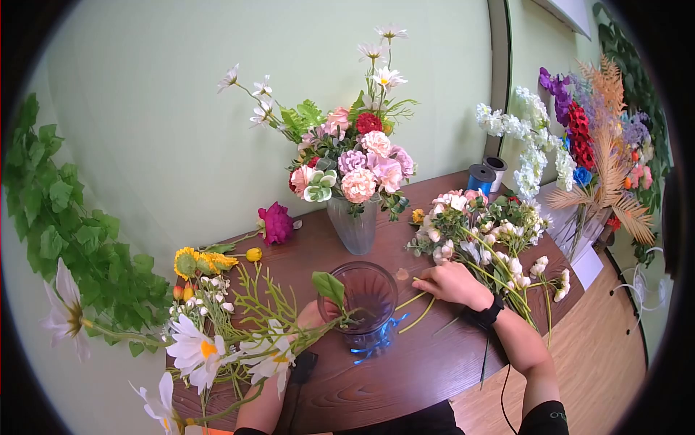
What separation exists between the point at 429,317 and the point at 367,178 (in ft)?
1.043

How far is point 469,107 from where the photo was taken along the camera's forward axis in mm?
562

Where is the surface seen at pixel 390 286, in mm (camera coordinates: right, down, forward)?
(63, 82, 267)

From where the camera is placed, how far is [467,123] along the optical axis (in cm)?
60.7

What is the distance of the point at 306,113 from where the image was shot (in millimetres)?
364

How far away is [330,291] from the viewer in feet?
0.765

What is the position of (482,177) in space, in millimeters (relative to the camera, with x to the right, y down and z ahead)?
(409, -127, 535)

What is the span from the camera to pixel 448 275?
0.371 m

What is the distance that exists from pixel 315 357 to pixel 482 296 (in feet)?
1.093

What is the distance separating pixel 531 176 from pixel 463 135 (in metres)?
0.275

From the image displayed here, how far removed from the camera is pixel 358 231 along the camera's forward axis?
1.526ft

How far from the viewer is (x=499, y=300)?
1.008 ft

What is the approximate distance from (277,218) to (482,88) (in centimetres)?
77.6

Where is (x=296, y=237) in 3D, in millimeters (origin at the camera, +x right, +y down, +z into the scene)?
(-129, 48, 642)

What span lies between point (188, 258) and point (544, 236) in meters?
1.061

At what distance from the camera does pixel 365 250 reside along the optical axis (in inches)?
20.58

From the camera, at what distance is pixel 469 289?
343mm
